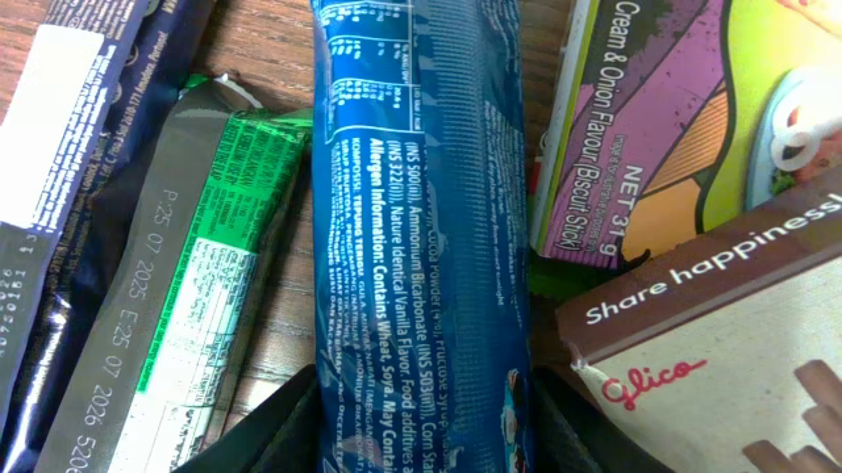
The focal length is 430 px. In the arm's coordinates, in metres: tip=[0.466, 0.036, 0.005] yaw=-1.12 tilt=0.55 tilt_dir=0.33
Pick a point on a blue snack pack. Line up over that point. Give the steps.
Blue snack pack: pixel (419, 195)
Spot straight below the gripper: (420, 388)
Offset right in the image ≈ -0.003 m
Offset up in the image ≈ 0.038 m
Image right, in the arm's axes = (cos(yaw), sin(yaw)) = (cos(-1.12), sin(-1.12)) = (0.436, -0.900)
Image up, in the arm's axes = (-sin(yaw), cos(yaw)) = (0.900, 0.436)
Move = offset right × image right + offset up × image up = -0.003 × (0.436, -0.900) + 0.038 × (0.900, 0.436) = (0.033, 0.019) m
Target = tip + move = (0.466, 0.036) + (0.033, 0.019) = (0.499, 0.055) m
Length of the move = √(0.033² + 0.019²) = 0.038 m
Lined up before moving (within 0.02 m)? 0.038 ≥ 0.02, so no
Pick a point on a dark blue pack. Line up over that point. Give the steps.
Dark blue pack: pixel (88, 250)
Spot straight below the gripper: (420, 388)
Offset right in the image ≈ -0.068 m
Offset up in the image ≈ 0.030 m
Image right, in the arm's axes = (cos(yaw), sin(yaw)) = (cos(-1.12), sin(-1.12)) = (0.436, -0.900)
Image up, in the arm's axes = (-sin(yaw), cos(yaw)) = (0.900, 0.436)
Move = offset right × image right + offset up × image up = -0.068 × (0.436, -0.900) + 0.030 × (0.900, 0.436) = (-0.003, 0.074) m
Target = tip + move = (0.466, 0.036) + (-0.003, 0.074) = (0.463, 0.110) m
Length of the move = √((-0.003)² + 0.074²) = 0.074 m
Lined up before moving (within 0.02 m)? 0.074 ≥ 0.02, so no
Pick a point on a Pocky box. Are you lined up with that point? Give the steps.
Pocky box: pixel (697, 125)
Spot straight below the gripper: (420, 388)
Offset right in the image ≈ 0.049 m
Offset up in the image ≈ 0.054 m
Image right, in the arm's axes = (cos(yaw), sin(yaw)) = (cos(-1.12), sin(-1.12)) = (0.436, -0.900)
Image up, in the arm's axes = (-sin(yaw), cos(yaw)) = (0.900, 0.436)
Move = offset right × image right + offset up × image up = 0.049 × (0.436, -0.900) + 0.054 × (0.900, 0.436) = (0.070, -0.021) m
Target = tip + move = (0.466, 0.036) + (0.070, -0.021) = (0.536, 0.015) m
Length of the move = √(0.070² + (-0.021)²) = 0.073 m
Lined up (within 0.02 m)? 0.073 ≥ 0.02, so no
